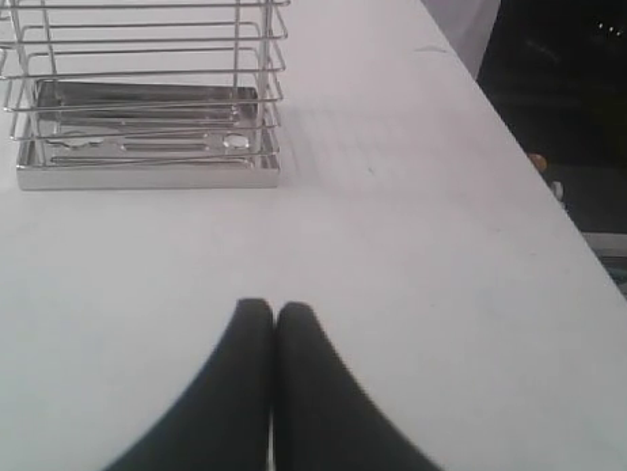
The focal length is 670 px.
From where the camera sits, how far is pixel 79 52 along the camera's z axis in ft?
1.555

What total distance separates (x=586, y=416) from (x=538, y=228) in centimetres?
12.7

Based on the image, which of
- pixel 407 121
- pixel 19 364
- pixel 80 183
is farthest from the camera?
pixel 407 121

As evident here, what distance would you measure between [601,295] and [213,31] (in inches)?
13.66

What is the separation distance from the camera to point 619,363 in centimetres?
34.0

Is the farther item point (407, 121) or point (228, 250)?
point (407, 121)

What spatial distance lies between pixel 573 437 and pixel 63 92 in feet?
1.139

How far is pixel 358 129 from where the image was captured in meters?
0.463

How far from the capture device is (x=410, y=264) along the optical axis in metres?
0.371

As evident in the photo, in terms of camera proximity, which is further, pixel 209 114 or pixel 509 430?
pixel 209 114

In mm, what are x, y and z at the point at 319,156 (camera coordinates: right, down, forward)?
(4, -51, 433)

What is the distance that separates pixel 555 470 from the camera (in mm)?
293

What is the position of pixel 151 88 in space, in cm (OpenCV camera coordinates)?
(-11.1, -10.0, 44.6)

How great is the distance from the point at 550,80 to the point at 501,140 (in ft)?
4.062

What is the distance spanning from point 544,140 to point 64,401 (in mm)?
1513

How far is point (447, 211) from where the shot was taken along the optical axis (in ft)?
1.343

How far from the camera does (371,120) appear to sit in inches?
18.67

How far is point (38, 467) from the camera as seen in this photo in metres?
0.260

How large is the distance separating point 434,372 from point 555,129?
144.6 centimetres

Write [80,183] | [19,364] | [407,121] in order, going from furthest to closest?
[407,121]
[80,183]
[19,364]

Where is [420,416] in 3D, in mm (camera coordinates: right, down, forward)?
(45, 77, 302)

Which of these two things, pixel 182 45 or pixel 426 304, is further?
pixel 182 45

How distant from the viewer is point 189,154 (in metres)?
0.406
